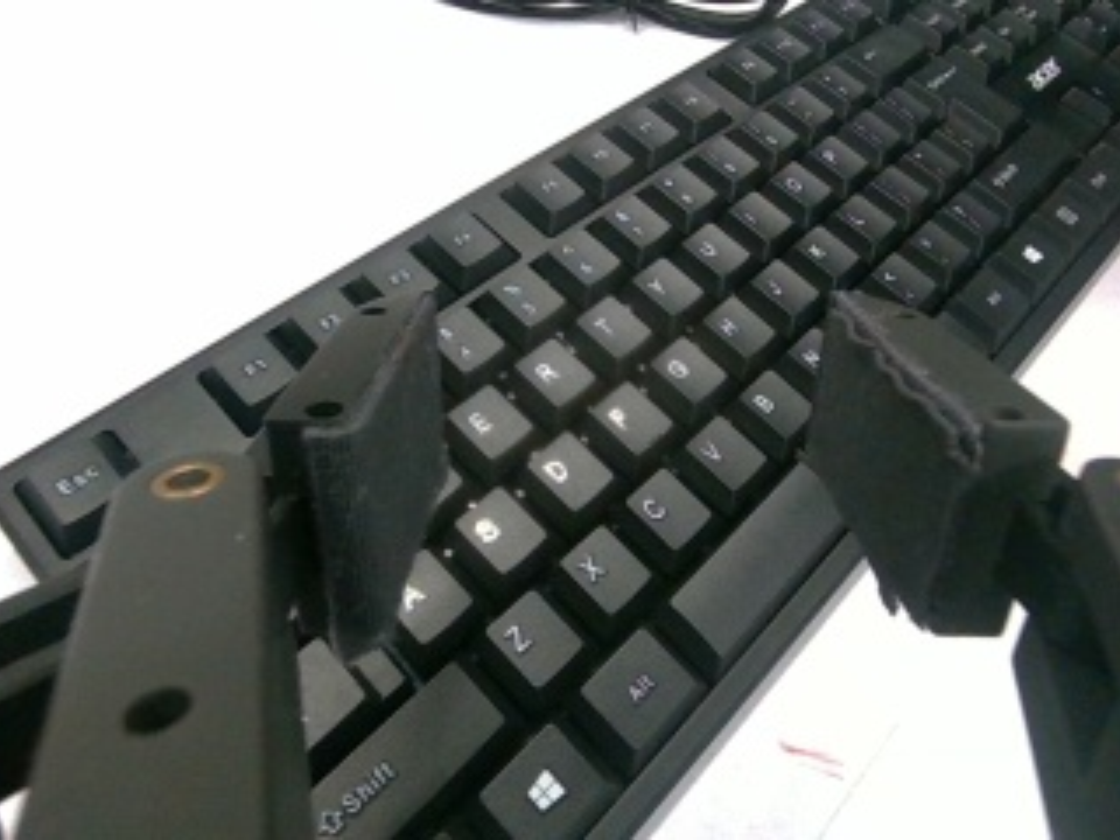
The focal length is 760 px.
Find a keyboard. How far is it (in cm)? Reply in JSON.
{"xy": [918, 152], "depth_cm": 22.1}
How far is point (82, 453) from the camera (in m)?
0.142
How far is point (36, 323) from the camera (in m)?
0.178
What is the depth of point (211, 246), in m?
0.197
